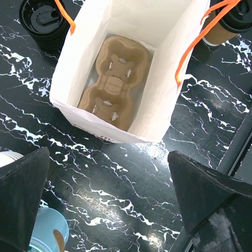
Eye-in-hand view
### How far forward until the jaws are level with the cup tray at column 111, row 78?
I'd say 0.272 metres.

